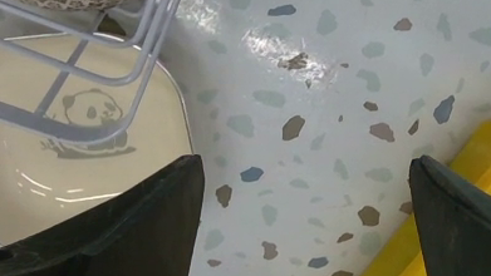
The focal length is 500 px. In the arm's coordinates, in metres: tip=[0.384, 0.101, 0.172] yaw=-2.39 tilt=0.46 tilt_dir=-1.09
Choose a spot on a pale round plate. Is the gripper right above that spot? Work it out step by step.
Pale round plate: at (15, 182)
Spot straight below the gripper: (272, 18)
Gap right in the picture ≈ -0.173 m
Gap up in the picture ≈ -0.106 m
Picture right, in the arm's axes = (cos(yaw), sin(yaw)) = (cos(-2.39), sin(-2.39)) = (-0.731, -0.683)
Picture up, in the arm's axes = (-sin(yaw), cos(yaw)) = (0.683, -0.731)
Move = gap right * picture right + gap up * picture up = -0.173 * (-0.731, -0.683) + (-0.106) * (0.683, -0.731) = (0.054, 0.196) m
Target = tip + move = (0.384, 0.101) + (0.054, 0.196) = (0.438, 0.297) m
Distance to move = sqrt(0.054^2 + 0.196^2) = 0.203 m
Lined up (within 0.02 m)? 0.203 >= 0.02, so no
